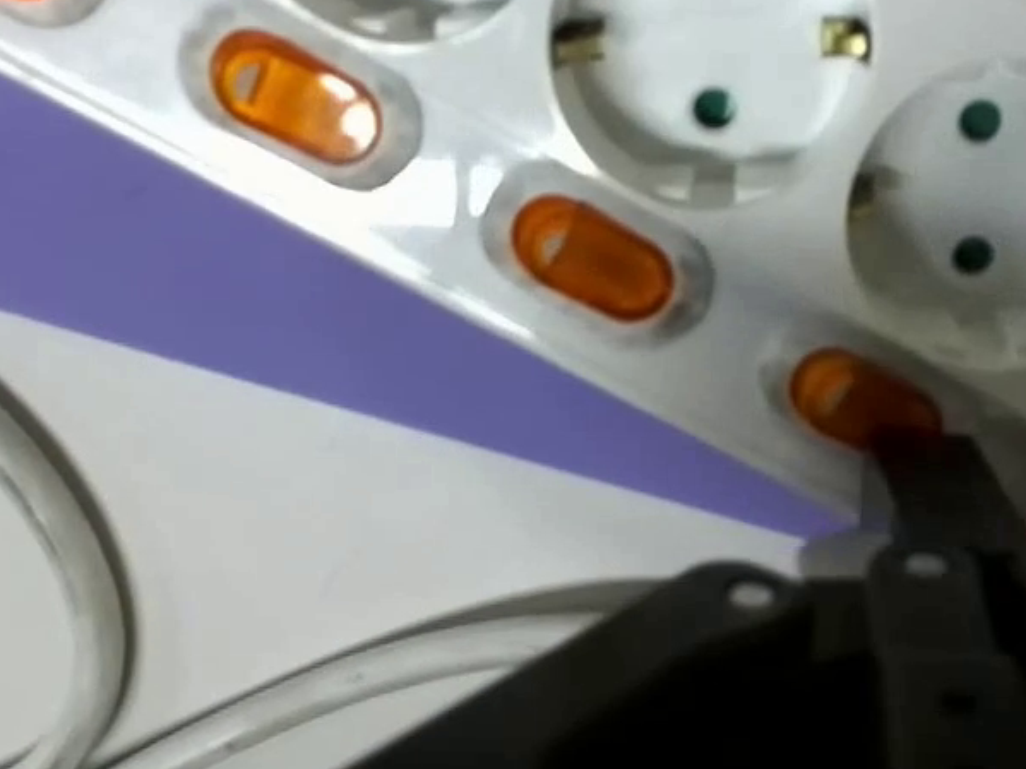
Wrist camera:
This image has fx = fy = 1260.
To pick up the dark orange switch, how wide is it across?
Around 0.7 inches, I'd say.
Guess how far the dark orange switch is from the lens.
The dark orange switch sits about 6.6 inches away.
